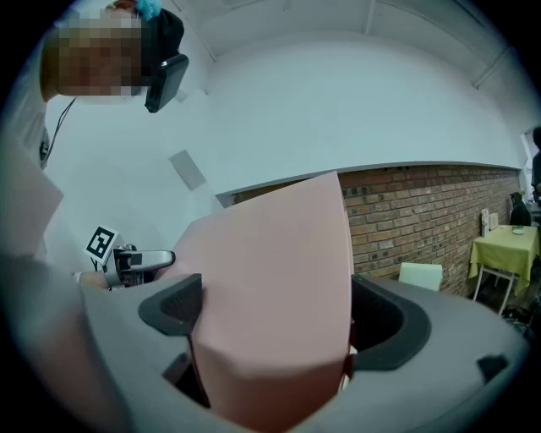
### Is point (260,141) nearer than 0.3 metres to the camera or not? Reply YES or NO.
NO.

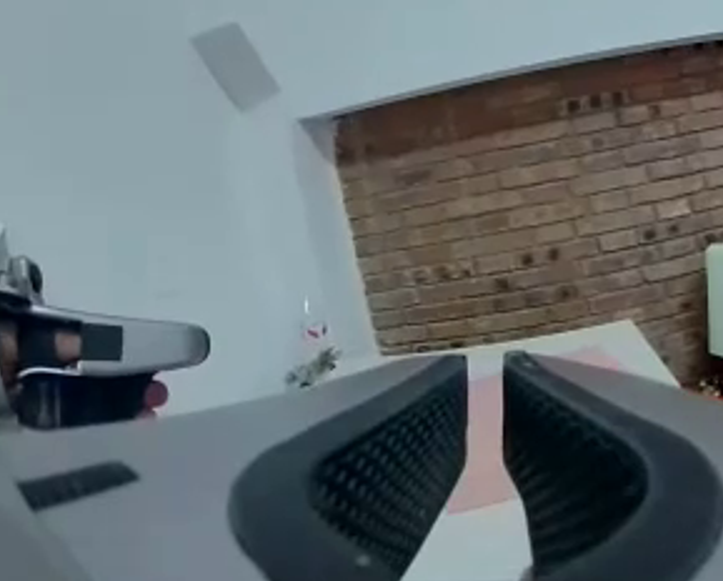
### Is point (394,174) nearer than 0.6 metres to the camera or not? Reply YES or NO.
NO.

